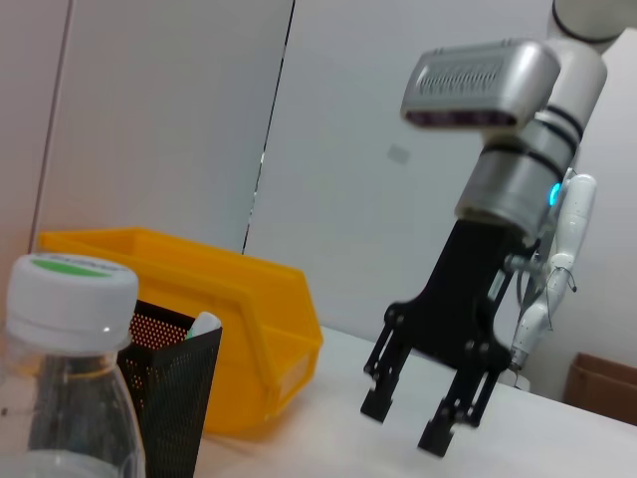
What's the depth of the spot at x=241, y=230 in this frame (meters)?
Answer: Around 0.904 m.
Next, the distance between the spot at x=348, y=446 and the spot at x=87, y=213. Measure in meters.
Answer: Looks like 0.328 m.
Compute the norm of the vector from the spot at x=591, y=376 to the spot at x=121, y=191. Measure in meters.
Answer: Roughly 2.149 m in a straight line.
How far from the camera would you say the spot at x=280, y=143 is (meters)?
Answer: Depth: 0.899 m.
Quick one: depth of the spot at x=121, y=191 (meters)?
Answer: Somewhere near 0.631 m.
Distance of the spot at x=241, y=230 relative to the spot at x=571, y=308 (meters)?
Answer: Somewhere around 2.033 m.
